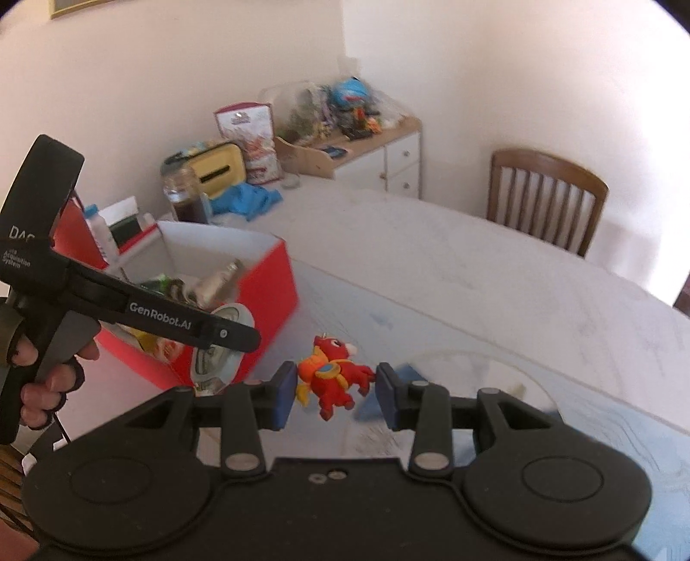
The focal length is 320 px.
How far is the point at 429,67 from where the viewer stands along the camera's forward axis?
95.6 centimetres

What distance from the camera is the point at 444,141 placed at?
1.12 metres

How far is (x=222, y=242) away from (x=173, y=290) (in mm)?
111

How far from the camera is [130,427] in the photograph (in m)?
0.06

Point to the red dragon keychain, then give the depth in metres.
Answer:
[332, 375], 0.136 metres

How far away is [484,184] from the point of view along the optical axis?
1.12 metres

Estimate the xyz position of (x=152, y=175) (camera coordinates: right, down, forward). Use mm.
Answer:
(-512, -325, 726)

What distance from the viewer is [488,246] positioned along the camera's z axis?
1.697 ft

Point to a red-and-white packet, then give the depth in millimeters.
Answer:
(250,143), 744 millimeters

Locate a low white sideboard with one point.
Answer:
[388,159]

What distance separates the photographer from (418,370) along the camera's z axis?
1.146 feet

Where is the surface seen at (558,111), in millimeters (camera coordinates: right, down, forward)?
(747, -623, 774)

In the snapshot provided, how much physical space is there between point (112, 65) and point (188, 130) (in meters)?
0.32

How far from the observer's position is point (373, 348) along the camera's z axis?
14.92 inches

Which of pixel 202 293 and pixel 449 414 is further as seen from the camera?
pixel 202 293

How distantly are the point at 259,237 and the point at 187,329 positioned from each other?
254 millimetres

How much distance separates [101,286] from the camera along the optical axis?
0.12 metres

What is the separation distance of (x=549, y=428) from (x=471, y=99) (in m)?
1.24

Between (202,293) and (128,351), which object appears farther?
(202,293)

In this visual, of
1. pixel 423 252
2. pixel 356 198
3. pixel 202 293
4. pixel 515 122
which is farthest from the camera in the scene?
pixel 515 122
